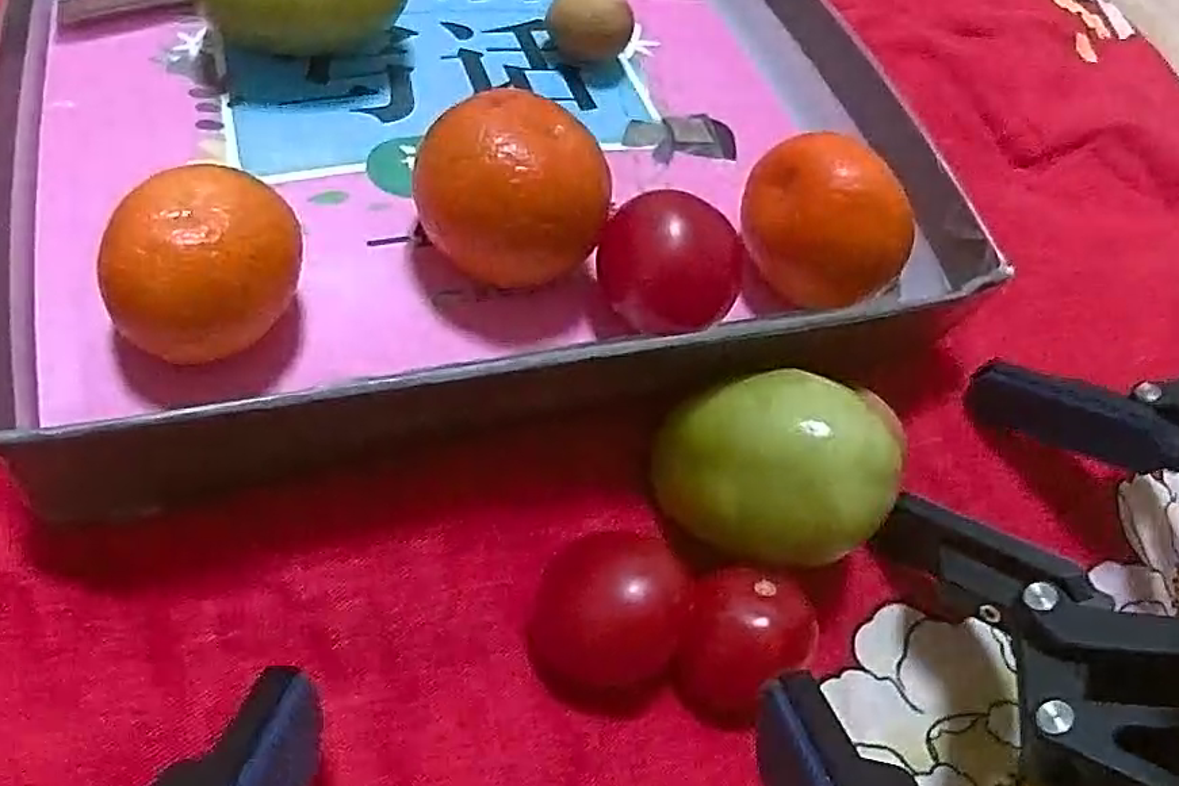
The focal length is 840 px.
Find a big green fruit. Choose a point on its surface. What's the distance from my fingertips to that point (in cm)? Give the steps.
Where the fingertips would meet: at (545, 683), depth ~ 13.1 cm
Big green fruit: at (777, 464), depth ~ 14.8 cm
Ahead = object depth - fingertip depth = 14.8 - 13.1 = 1.7 cm
Right of the fingertips ~ 4.2 cm
Down from the fingertips ~ -3.5 cm
Total distance = sqrt(ahead**2 + right**2 + down**2) = sqrt(1.7**2 + 4.2**2 + (-3.5)**2) = 5.7 cm
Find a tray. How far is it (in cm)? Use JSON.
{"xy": [386, 349], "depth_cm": 16.3}
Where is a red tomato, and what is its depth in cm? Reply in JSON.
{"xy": [747, 629], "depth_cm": 15.0}
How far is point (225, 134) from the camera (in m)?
0.18
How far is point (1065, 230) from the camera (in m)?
0.26
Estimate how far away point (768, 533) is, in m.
0.15
